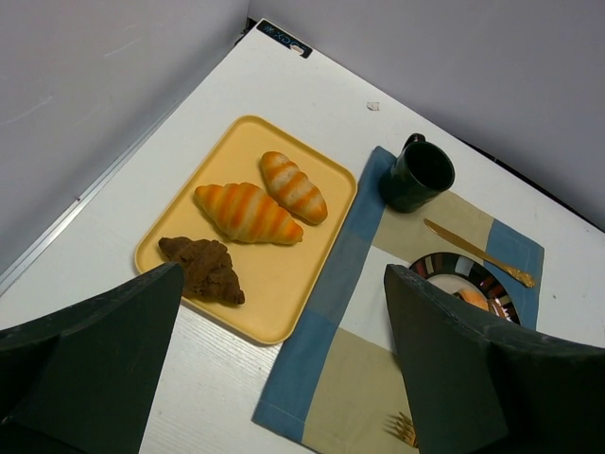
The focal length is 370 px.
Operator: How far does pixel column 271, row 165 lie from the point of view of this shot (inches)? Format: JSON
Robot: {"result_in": 21.3}
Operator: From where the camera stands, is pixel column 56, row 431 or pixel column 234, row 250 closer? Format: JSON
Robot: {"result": "pixel column 56, row 431"}
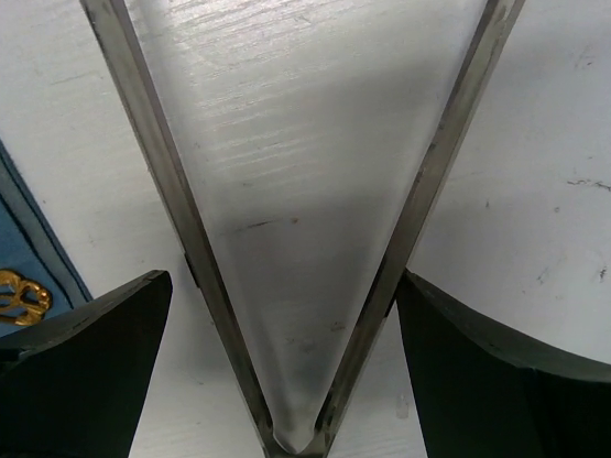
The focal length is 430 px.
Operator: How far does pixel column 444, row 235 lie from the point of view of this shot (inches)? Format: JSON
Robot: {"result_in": 6.1}
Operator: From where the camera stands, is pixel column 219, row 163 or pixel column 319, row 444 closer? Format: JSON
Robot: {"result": "pixel column 219, row 163"}
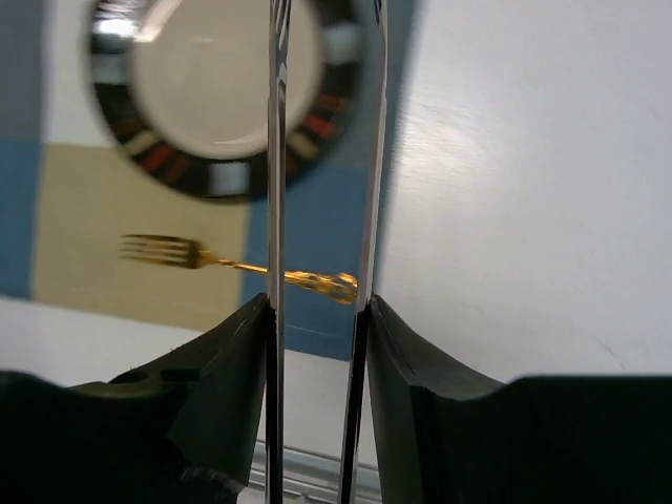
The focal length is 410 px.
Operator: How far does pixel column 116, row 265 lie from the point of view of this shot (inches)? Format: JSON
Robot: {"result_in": 14.4}
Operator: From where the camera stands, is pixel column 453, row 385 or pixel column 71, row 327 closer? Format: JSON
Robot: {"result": "pixel column 453, row 385"}
